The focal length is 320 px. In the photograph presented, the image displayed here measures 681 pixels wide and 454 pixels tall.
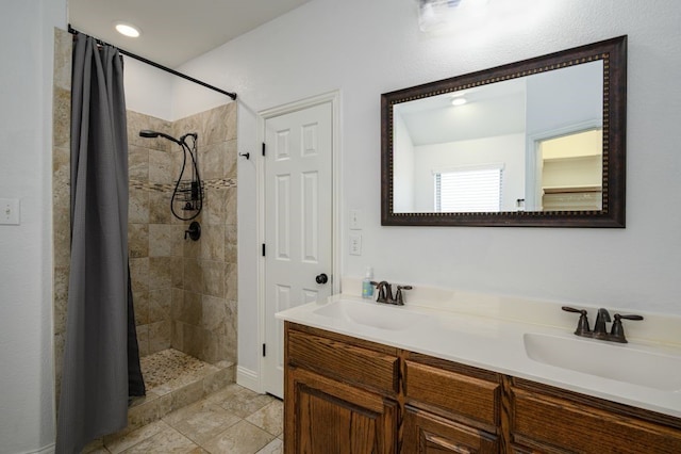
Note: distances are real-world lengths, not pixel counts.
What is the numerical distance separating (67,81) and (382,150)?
5.73ft

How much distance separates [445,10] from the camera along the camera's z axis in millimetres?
1580

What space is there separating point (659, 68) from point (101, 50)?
2733 millimetres

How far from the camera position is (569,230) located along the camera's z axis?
4.48ft

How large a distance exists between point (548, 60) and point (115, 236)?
7.78 ft

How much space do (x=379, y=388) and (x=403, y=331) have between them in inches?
9.4

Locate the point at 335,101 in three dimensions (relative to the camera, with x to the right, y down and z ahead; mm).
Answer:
(-30, -789, 2016)

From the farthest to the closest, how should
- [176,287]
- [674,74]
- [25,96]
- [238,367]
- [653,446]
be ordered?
[176,287]
[238,367]
[25,96]
[674,74]
[653,446]

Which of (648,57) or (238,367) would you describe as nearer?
(648,57)

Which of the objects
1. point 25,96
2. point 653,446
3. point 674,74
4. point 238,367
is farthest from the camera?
point 238,367

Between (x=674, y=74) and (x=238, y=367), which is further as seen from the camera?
(x=238, y=367)

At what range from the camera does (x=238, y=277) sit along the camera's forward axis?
2555mm

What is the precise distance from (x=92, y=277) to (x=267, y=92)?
1.64 m

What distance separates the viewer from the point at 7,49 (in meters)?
1.56

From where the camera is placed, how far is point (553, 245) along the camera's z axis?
1.40 metres

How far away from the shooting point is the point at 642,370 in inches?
44.3

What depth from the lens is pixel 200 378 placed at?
239 centimetres

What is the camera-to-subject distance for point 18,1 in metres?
1.58

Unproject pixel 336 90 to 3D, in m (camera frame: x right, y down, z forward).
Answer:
(-0.02, -0.86, 2.01)

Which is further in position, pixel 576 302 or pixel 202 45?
pixel 202 45

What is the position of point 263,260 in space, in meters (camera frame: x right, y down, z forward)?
(-0.58, 0.25, 2.41)

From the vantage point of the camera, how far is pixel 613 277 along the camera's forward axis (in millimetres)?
1295

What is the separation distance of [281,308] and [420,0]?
206cm
